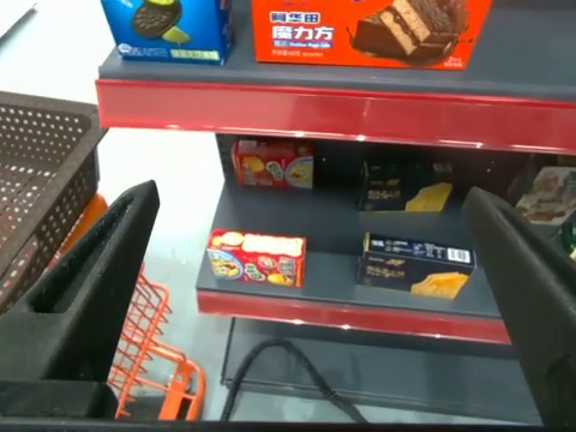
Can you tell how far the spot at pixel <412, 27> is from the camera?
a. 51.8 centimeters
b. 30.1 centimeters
b
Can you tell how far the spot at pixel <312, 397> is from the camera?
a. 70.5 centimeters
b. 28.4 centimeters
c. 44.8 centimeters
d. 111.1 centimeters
d
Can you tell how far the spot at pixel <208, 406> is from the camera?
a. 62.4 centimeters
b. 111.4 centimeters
b
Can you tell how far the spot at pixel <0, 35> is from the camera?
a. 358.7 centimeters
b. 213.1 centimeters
b
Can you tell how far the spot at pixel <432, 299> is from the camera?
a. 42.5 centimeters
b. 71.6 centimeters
b
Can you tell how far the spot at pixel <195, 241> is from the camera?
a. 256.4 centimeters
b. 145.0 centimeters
b
